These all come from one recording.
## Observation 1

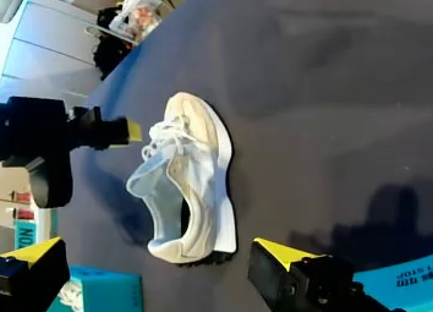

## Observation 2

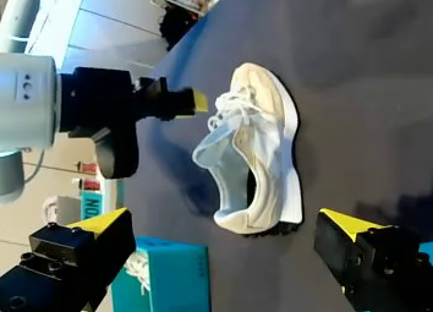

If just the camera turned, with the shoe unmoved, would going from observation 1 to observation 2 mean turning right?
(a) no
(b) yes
a
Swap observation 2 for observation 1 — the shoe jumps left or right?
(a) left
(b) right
a
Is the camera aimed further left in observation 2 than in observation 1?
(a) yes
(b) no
a
